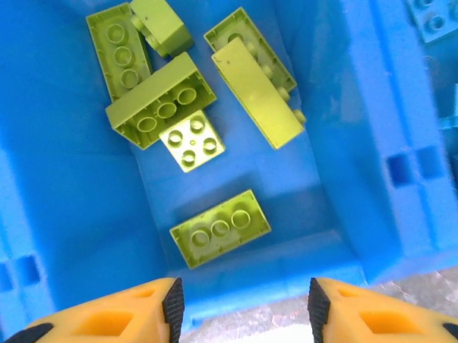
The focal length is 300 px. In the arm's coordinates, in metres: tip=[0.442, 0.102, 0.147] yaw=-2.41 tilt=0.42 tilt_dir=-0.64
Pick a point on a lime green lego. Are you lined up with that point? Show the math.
Lime green lego: at (236, 221)
Going straight down, the gripper lands at: (260, 223)
Gap right in the picture ~ -0.016 m
Gap up in the picture ~ 0.001 m
Picture right, in the arm's axes = (cos(yaw), sin(yaw)) = (cos(-2.41), sin(-2.41)) = (-0.744, -0.668)
Picture up, in the arm's axes = (-sin(yaw), cos(yaw)) = (0.668, -0.744)
Move = gap right * picture right + gap up * picture up = -0.016 * (-0.744, -0.668) + 0.001 * (0.668, -0.744) = (0.013, 0.010) m
Target = tip + move = (0.442, 0.102) + (0.013, 0.010) = (0.455, 0.112) m
Length of the move = sqrt(0.013**2 + 0.010**2) = 0.016 m
Lined up (within 0.02 m)? 0.016 < 0.02, so yes
